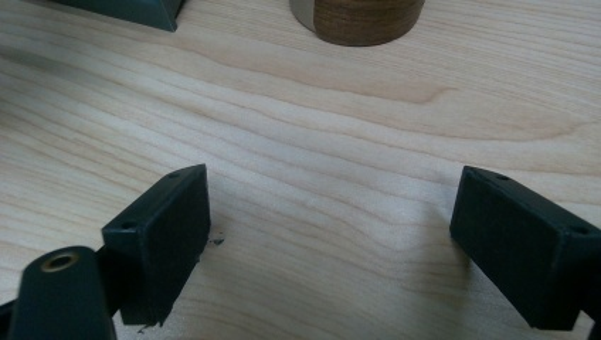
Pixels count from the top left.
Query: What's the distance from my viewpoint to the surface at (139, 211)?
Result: About 6.5 centimeters
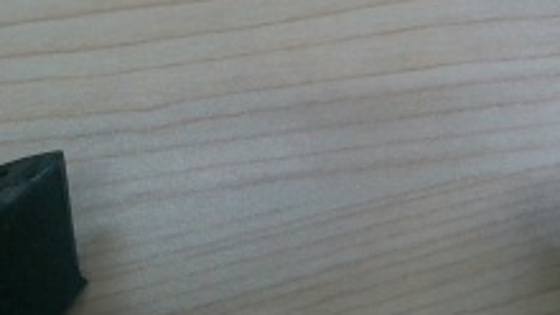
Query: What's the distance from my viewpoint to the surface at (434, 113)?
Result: About 11.2 centimeters
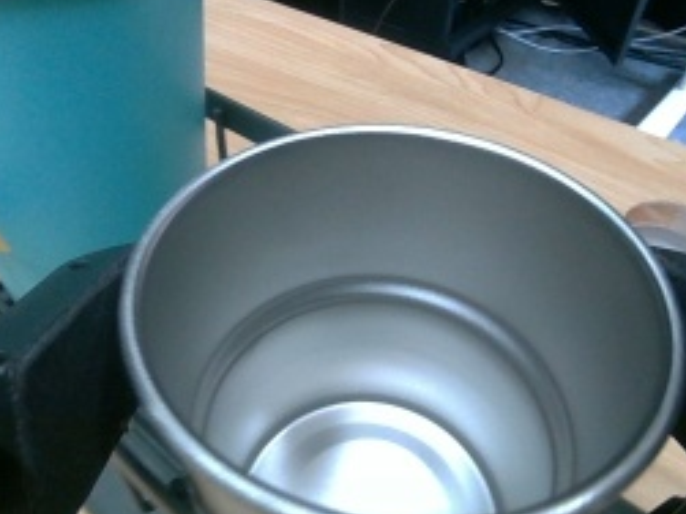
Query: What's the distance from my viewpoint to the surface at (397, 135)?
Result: About 10.2 centimeters
